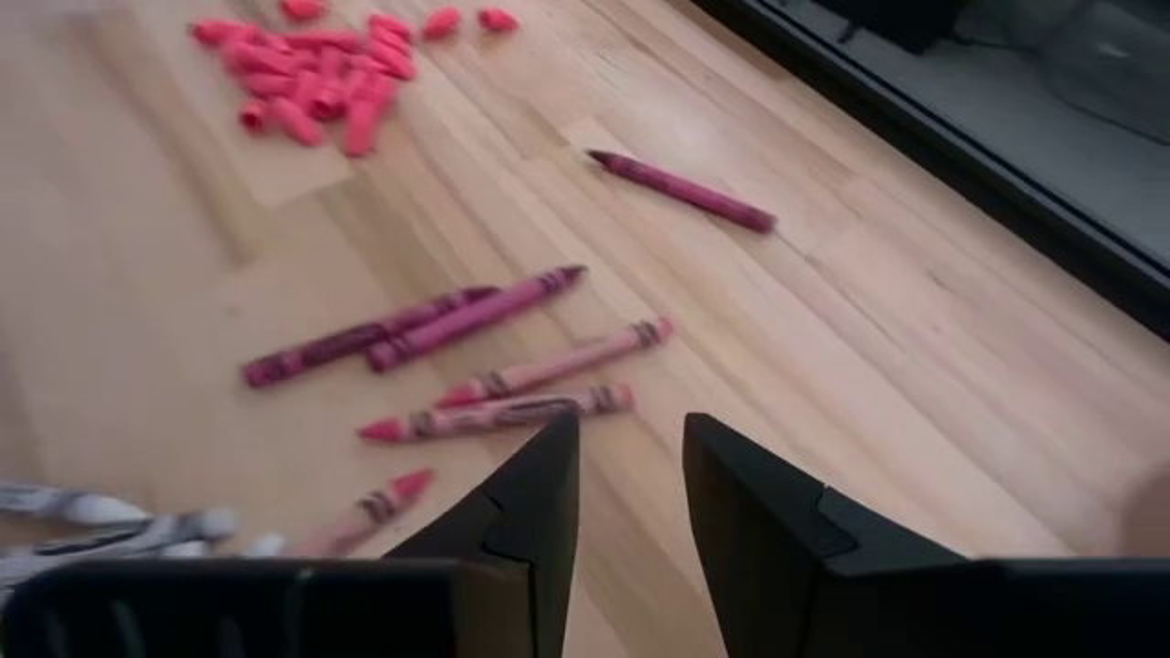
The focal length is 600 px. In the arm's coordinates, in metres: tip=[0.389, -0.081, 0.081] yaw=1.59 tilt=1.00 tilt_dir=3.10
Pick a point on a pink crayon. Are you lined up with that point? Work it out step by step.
Pink crayon: pixel (518, 298)
Going straight down, the gripper lands at: (593, 562)
Error right in the picture: about -0.028 m
Error up in the picture: about 0.094 m
Picture right, in the arm's axes = (cos(yaw), sin(yaw)) = (cos(1.59), sin(1.59)) = (-0.019, 1.000)
Picture up, in the arm's axes = (-sin(yaw), cos(yaw)) = (-1.000, -0.019)
Move = error right * picture right + error up * picture up = -0.028 * (-0.019, 1.000) + 0.094 * (-1.000, -0.019) = (-0.093, -0.030) m
Goal = tip + move = (0.389, -0.081) + (-0.093, -0.030) = (0.296, -0.111) m
Length of the move = sqrt((-0.093)^2 + (-0.030)^2) = 0.098 m
Lined up (within 0.02 m)? 0.098 >= 0.02, so no
